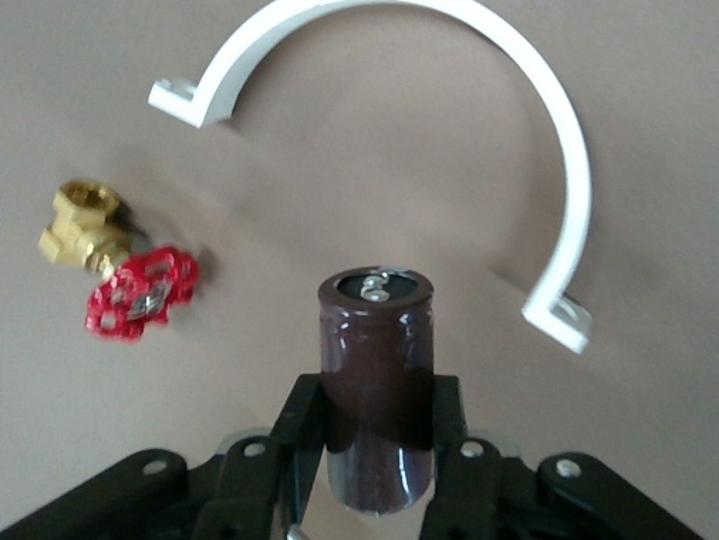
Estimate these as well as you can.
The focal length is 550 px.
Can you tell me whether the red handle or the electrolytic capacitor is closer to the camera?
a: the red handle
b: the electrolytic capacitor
b
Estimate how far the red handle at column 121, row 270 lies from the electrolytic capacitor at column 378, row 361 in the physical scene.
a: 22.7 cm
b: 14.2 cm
b
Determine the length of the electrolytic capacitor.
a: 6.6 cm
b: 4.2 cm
a
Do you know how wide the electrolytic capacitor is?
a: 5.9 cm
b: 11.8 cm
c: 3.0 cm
c
